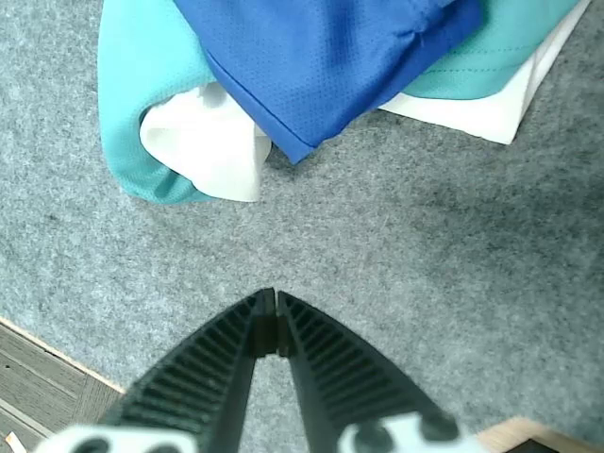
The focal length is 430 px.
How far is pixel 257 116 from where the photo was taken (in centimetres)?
13.9

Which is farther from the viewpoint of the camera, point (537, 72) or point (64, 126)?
point (64, 126)

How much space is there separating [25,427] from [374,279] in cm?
133.3

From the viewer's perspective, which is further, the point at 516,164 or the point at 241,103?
the point at 516,164

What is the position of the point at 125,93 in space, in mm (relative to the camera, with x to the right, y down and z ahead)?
(-62, -47, 151)

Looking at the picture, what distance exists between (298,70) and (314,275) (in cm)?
11.0

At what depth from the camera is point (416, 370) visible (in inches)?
7.97

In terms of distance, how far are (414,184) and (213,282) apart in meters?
0.117

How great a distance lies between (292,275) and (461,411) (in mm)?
101

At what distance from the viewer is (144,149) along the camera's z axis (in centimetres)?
16.5

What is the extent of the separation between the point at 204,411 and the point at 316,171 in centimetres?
14.4

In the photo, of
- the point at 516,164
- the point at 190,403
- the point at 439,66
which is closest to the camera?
the point at 190,403

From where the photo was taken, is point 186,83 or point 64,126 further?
point 64,126

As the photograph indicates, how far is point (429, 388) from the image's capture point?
0.201 meters

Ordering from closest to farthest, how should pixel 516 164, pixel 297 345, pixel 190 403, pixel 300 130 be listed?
pixel 190 403 → pixel 297 345 → pixel 300 130 → pixel 516 164

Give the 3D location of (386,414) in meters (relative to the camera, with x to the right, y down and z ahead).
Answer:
(0.016, 0.035, 0.080)

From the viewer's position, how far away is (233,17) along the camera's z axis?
0.437 ft

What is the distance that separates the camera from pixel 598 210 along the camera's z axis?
0.579ft

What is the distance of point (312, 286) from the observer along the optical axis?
215mm

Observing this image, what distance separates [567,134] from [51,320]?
0.964 feet

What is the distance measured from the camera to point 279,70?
13.2 centimetres

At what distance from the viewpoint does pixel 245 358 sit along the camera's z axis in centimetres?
10.7

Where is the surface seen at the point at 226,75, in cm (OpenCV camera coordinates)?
(-2.3, -4.8, 13.6)
